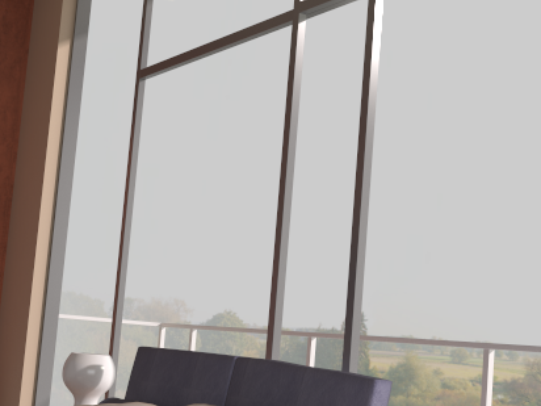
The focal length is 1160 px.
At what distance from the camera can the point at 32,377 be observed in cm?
693

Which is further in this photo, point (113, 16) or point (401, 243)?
point (113, 16)

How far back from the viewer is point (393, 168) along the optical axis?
23.8 meters

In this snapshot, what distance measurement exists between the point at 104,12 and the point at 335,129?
18.8ft

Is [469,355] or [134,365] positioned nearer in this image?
[134,365]

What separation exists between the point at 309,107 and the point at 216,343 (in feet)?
17.2

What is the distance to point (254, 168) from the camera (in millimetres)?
24253

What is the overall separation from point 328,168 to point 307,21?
3178 millimetres

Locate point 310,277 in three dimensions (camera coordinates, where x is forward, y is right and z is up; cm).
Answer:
(2377, 82, -152)

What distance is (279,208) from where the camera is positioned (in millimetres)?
4750

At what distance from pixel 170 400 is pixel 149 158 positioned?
20477 mm

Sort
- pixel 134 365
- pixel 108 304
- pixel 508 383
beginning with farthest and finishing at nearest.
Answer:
1. pixel 108 304
2. pixel 508 383
3. pixel 134 365

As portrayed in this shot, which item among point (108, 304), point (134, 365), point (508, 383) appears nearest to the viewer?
point (134, 365)

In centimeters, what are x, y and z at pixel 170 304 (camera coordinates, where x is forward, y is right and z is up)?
(2416, -208, -209)

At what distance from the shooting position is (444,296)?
2329cm

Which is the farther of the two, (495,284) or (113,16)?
(113,16)

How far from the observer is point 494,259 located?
76.2ft

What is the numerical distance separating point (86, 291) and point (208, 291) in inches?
103

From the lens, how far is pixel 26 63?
25.1ft

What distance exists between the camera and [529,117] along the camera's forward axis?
77.1 feet

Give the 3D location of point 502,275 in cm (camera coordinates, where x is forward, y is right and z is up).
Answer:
(2318, 461, -143)

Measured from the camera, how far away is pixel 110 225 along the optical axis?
24594 mm

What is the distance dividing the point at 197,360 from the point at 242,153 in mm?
20129
